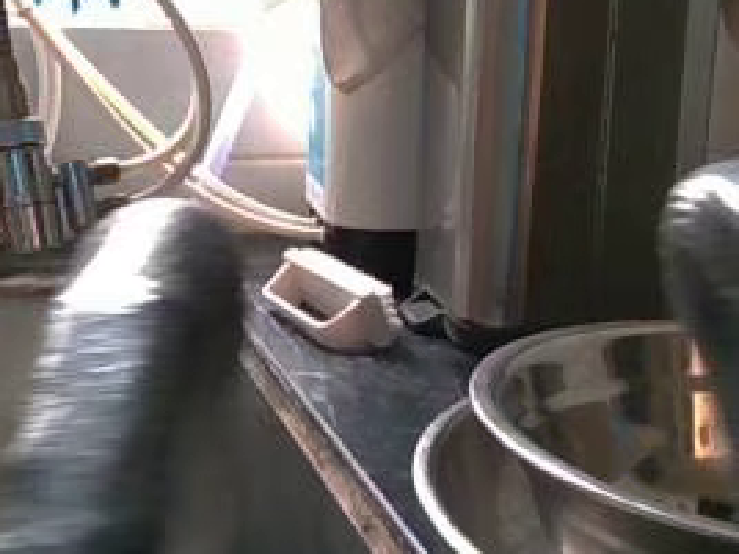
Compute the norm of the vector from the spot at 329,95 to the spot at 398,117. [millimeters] 36 millimetres
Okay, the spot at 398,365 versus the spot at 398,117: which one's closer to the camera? the spot at 398,365
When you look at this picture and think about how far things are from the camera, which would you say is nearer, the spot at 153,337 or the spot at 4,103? the spot at 153,337
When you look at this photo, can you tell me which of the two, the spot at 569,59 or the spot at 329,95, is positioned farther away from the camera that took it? the spot at 329,95
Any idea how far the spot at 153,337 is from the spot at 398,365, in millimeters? 358 millimetres
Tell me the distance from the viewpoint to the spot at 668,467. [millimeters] 281 millimetres
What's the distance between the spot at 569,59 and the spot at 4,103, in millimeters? 219 millimetres
